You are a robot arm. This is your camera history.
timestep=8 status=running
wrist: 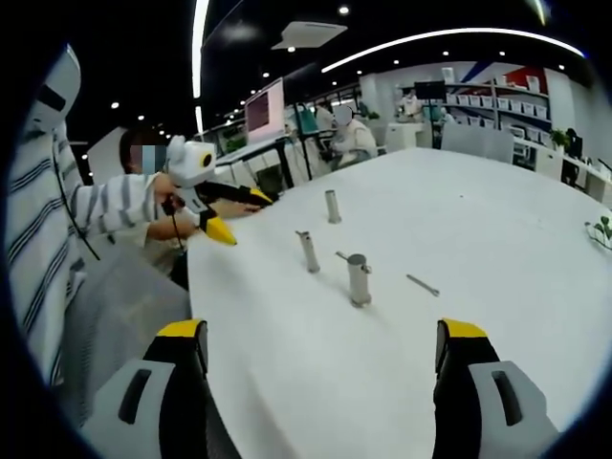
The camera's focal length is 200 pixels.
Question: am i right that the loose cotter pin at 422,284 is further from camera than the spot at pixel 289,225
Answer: nope

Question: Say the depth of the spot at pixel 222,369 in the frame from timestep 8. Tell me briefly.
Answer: Maybe 17.3 centimetres.

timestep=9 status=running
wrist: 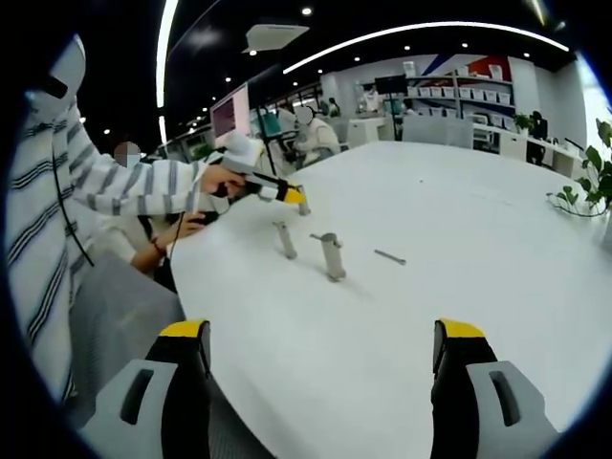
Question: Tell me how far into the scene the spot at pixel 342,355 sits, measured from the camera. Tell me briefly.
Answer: The spot at pixel 342,355 sits about 17.4 centimetres away.

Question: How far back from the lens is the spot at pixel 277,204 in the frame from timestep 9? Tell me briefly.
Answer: About 53.1 centimetres.

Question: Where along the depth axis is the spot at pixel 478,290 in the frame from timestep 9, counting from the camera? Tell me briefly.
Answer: Around 18.4 centimetres.

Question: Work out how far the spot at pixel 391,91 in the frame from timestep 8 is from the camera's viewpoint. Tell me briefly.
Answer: Close to 418.1 centimetres.

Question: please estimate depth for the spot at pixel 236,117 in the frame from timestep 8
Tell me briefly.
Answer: Maybe 474.3 centimetres.

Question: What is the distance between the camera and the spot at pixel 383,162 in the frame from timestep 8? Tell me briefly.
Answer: About 76.5 centimetres from the camera.

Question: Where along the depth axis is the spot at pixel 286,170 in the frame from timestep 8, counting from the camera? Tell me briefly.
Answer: It's about 95.7 centimetres away.

